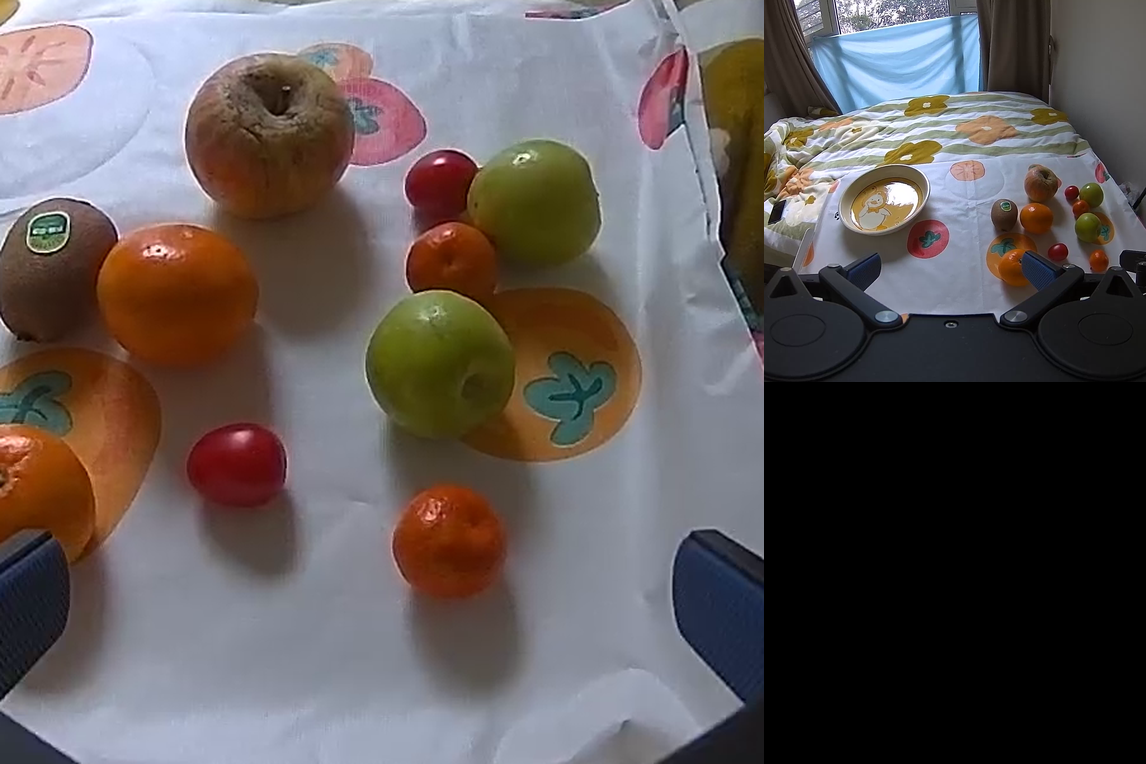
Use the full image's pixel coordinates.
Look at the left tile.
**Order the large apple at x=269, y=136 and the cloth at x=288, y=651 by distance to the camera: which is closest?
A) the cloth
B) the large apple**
A)

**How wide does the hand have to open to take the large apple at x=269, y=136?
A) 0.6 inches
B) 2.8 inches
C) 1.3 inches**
B)

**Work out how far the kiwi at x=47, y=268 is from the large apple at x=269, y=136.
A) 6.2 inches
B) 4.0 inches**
B)

